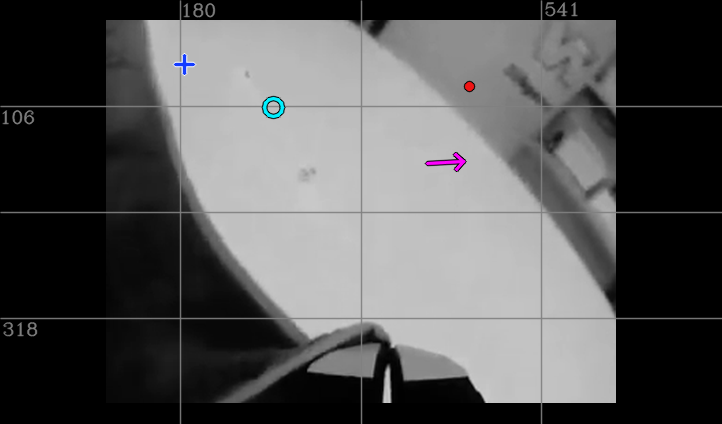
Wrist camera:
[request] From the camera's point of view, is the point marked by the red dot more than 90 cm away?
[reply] Yes
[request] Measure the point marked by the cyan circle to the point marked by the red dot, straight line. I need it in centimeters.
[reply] 233.9 cm
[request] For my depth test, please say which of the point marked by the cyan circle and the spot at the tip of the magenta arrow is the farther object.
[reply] The spot at the tip of the magenta arrow
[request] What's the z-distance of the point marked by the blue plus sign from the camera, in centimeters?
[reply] 30.5 cm
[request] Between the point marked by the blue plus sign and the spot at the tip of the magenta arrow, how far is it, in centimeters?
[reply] 50.4 cm
